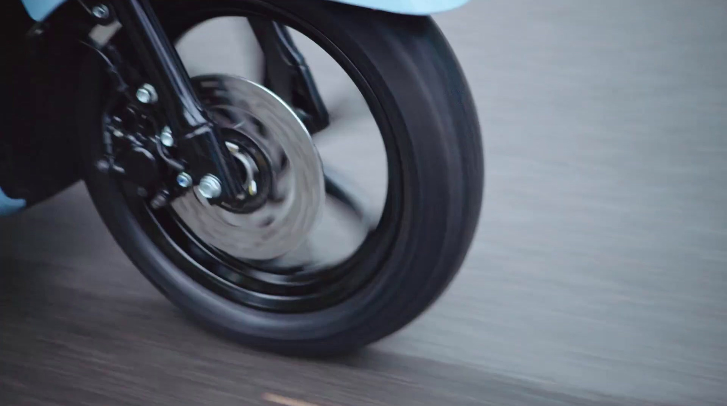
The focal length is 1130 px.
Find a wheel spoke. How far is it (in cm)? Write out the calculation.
Position in the image: (348, 196)
Opposite edges: (323, 168), (374, 227)
Apparent span = sqrt((374 - 323)^2 + (227 - 168)^2) = 78 px
Physical span ≈ 9.7 cm
Depth = focal length * physical span / apparent span = 1130 * 9.7 / 78 = 140.5 cm
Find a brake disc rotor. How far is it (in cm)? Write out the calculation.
Position in the image: (286, 174)
Opposite edges: (251, 82), (266, 258)
Apparent span = sqrt((266 - 251)^2 + (258 - 82)^2) = 177 px
Physical span ≈ 20.8 cm
Depth = focal length * physical span / apparent span = 1130 * 20.8 / 177 = 132.8 cm
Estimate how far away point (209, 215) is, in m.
1.390
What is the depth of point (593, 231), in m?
1.560
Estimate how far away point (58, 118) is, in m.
1.399
